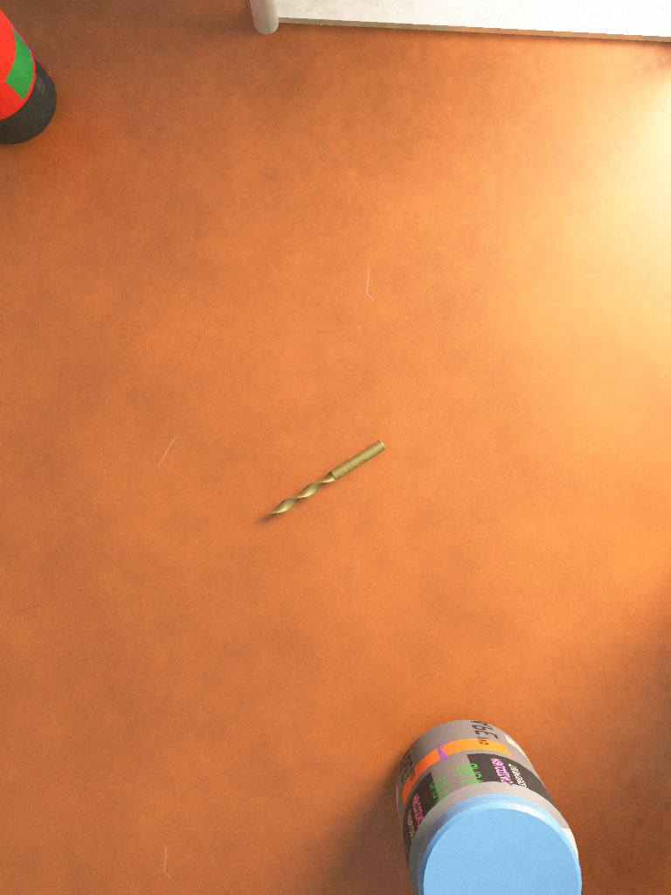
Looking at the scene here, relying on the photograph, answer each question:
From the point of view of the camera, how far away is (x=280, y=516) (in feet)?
1.88

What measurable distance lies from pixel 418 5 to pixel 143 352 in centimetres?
25.1

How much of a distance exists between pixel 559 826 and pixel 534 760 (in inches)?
4.89

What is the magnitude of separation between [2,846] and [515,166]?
0.49 metres

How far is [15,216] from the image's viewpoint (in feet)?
1.88

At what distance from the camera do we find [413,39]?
57.3 cm

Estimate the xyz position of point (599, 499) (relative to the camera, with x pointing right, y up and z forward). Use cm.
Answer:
(15.2, -3.0, 57.4)

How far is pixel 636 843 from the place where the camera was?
0.57 meters

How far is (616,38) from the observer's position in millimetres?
572

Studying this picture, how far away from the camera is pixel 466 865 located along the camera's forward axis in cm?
44.5

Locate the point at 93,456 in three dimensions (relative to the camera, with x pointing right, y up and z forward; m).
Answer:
(-0.139, -0.005, 0.574)

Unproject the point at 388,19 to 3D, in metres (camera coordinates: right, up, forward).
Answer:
(0.030, 0.242, 0.565)

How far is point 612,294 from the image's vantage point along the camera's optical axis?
573mm

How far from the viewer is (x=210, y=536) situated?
1.883 feet

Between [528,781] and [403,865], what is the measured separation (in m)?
0.14

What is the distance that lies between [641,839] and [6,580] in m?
0.40

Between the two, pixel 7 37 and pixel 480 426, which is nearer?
pixel 7 37

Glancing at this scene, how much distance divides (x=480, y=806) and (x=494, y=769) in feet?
0.12

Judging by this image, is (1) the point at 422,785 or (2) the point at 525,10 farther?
(2) the point at 525,10

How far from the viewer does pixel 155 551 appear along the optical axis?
0.57m
